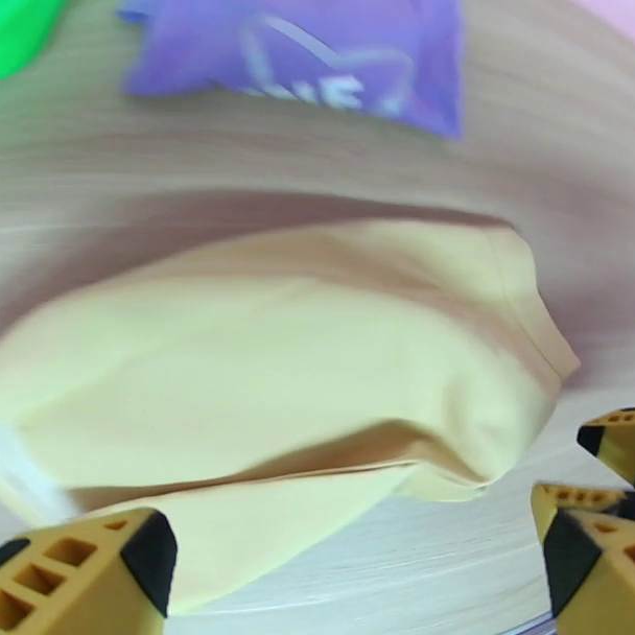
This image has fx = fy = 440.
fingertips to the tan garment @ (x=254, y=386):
13.4 cm
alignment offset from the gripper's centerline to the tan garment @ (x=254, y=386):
left by 5.2 cm, down by 4.0 cm
